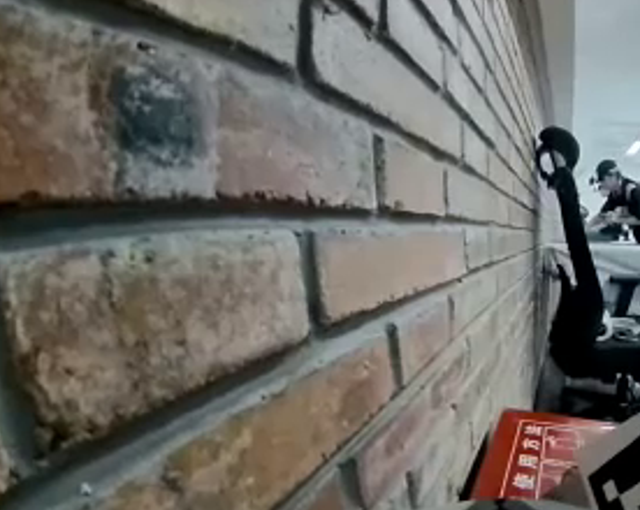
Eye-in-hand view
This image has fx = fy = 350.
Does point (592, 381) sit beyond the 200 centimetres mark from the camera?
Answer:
No
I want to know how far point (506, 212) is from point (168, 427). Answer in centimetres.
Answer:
62 centimetres
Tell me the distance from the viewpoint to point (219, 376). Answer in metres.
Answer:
0.13 metres
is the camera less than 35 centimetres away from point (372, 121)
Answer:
Yes
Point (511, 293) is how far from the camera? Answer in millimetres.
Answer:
619 millimetres
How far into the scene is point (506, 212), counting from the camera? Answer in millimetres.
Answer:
580 millimetres
